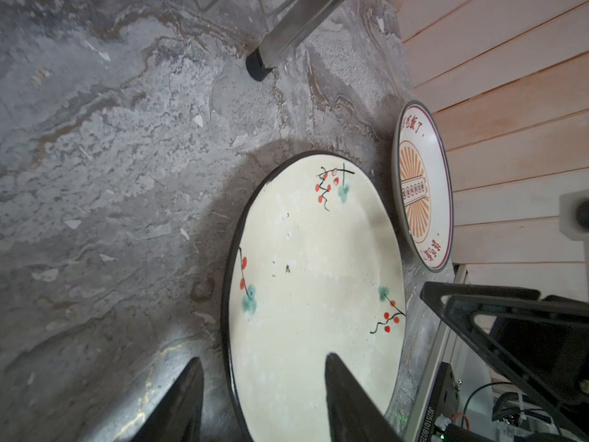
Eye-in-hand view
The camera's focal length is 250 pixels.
### Would moving the gripper 6.1 inches in its pointing direction leave it still before the cream floral plate at pixel column 314, row 287? (yes/no)
no

### Verify: TCP axis passes within 0.9 inches of the cream floral plate at pixel column 314, row 287. (yes/no)
no

